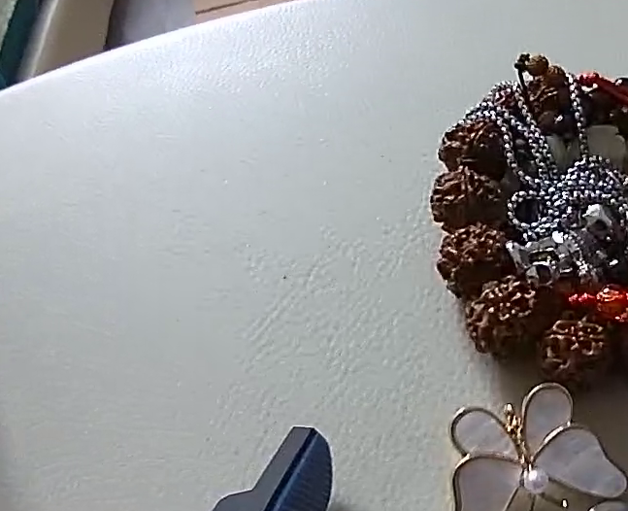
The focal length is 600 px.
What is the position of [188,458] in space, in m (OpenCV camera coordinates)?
(-0.032, 0.046, 0.134)

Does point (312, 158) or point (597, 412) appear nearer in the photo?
point (597, 412)

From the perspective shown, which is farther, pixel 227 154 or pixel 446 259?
pixel 227 154

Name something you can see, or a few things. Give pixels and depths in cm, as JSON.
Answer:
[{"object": "cream table", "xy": [201, 225], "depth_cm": 17.2}, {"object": "butterfly pendant", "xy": [536, 475], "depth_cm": 11.3}]

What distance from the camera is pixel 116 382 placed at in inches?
5.83

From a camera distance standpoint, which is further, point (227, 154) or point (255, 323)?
point (227, 154)

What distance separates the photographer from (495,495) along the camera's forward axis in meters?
0.11

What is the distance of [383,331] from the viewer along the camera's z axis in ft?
0.47

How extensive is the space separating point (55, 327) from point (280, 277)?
0.07m

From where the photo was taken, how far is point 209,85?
0.679ft

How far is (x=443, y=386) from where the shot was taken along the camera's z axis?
0.439ft

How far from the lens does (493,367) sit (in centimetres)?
13.4

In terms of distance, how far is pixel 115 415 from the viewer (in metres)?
0.14

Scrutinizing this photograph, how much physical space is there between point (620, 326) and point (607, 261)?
1.6cm

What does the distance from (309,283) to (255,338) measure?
0.02 meters

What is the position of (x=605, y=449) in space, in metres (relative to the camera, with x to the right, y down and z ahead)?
(0.063, 0.044, 0.117)

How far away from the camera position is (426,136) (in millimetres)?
178

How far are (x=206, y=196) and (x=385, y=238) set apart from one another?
2.24 inches
